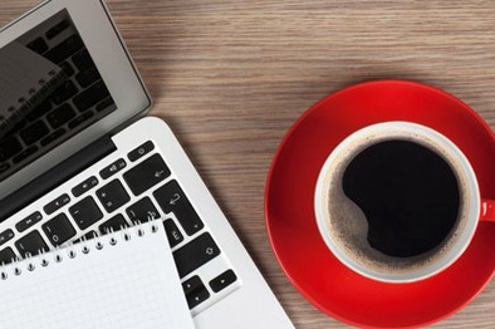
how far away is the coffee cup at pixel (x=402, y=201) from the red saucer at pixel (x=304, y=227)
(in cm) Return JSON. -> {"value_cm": 6.0}
